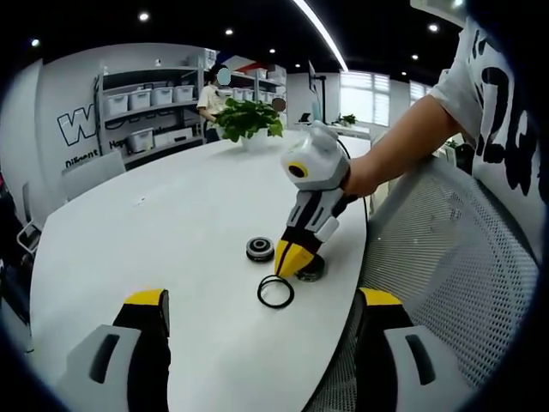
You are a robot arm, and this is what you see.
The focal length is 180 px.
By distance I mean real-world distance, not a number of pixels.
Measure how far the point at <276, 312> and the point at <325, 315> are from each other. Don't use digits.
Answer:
Six centimetres.
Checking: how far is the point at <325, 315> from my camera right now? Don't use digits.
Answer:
Eighteen centimetres.
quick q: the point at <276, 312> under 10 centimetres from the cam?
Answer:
No.
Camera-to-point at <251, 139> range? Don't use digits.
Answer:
Ninety-one centimetres.
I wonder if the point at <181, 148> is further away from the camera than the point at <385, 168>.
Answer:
Yes.
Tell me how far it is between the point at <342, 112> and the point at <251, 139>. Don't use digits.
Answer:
Four hundred ninety centimetres.
